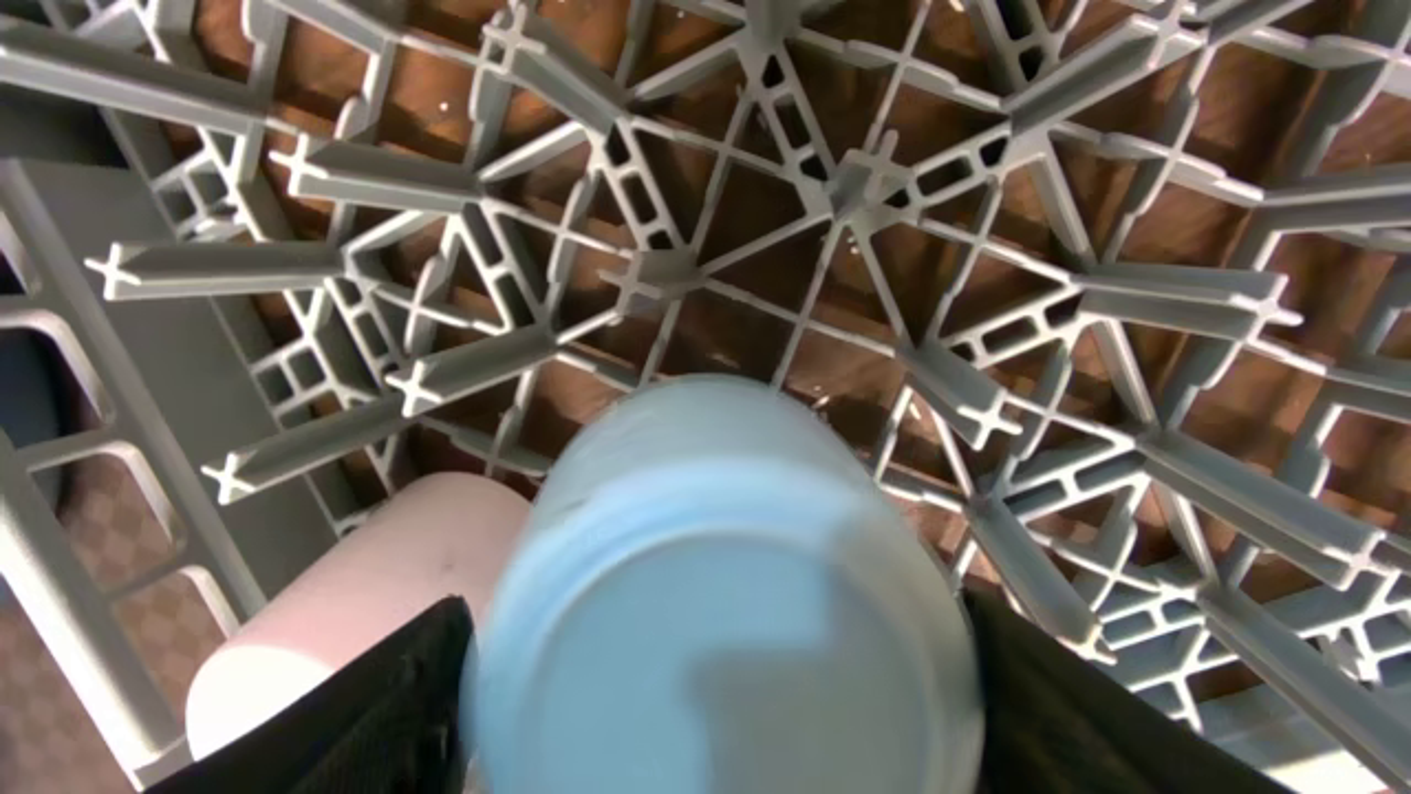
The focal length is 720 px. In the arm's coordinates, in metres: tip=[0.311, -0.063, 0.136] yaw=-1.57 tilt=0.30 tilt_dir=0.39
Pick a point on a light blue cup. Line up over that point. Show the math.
Light blue cup: at (728, 653)
Going straight down, the gripper lands at: (697, 656)
Error right in the image ≈ 0.005 m
Error up in the image ≈ 0.012 m
Image right, in the arm's axes = (cos(yaw), sin(yaw)) = (cos(-1.57), sin(-1.57)) = (0.001, -1.000)
Image up, in the arm's axes = (-sin(yaw), cos(yaw)) = (1.000, 0.001)
Move = error right × image right + error up × image up = 0.005 × (0.001, -1.000) + 0.012 × (1.000, 0.001) = (0.012, -0.005) m
Goal = tip + move = (0.311, -0.063) + (0.012, -0.005) = (0.323, -0.068) m
Distance to move = √(0.012² + (-0.005)²) = 0.013 m
Lined up before moving (within 0.02 m)? 0.013 < 0.02, so yes
